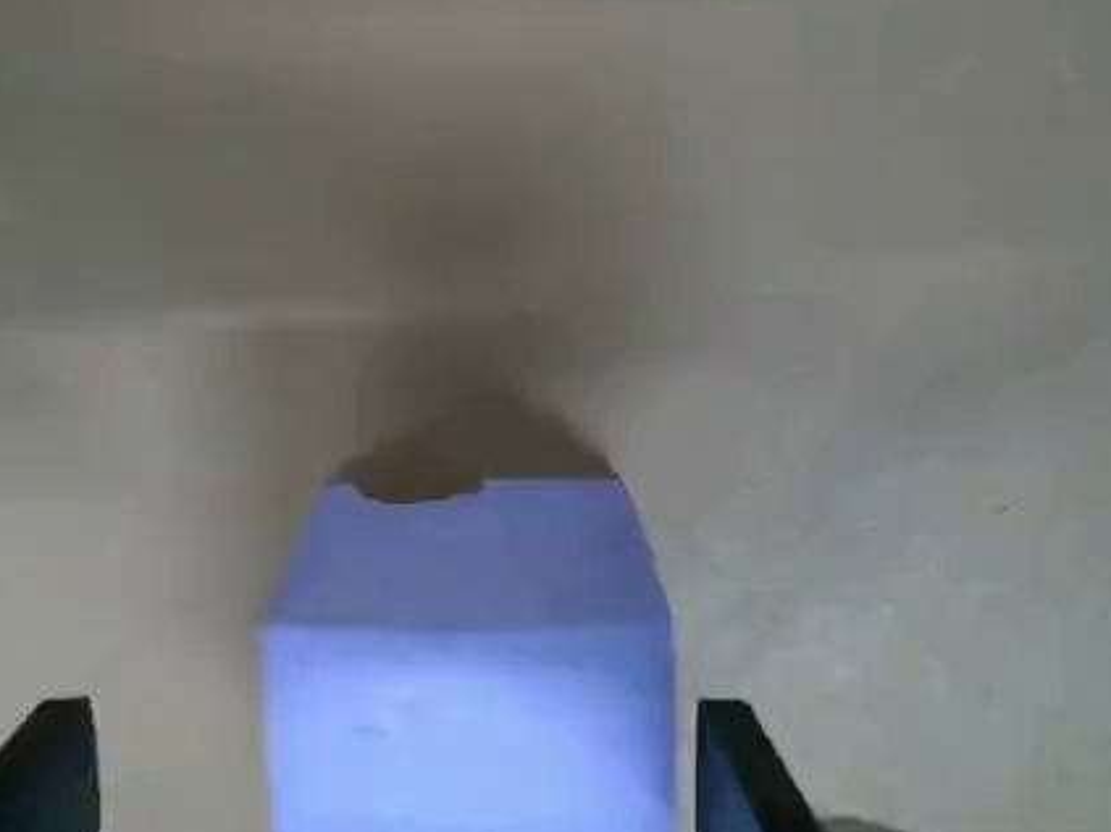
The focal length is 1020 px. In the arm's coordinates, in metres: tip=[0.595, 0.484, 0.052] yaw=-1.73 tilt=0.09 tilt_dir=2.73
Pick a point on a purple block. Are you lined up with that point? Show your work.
Purple block: at (463, 717)
Going straight down, the gripper lands at: (404, 706)
Error right in the picture ≈ 0.010 m
Error up in the picture ≈ 0.010 m
Picture right, in the arm's axes = (cos(yaw), sin(yaw)) = (cos(-1.73), sin(-1.73)) = (-0.159, -0.987)
Picture up, in the arm's axes = (-sin(yaw), cos(yaw)) = (0.987, -0.159)
Move = error right × picture right + error up × picture up = 0.010 × (-0.159, -0.987) + 0.010 × (0.987, -0.159) = (0.008, -0.011) m
Target = tip + move = (0.595, 0.484) + (0.008, -0.011) = (0.603, 0.473) m
Length of the move = √(0.008² + (-0.011)²) = 0.014 m
Lined up (within 0.02 m)? 0.014 < 0.02, so yes
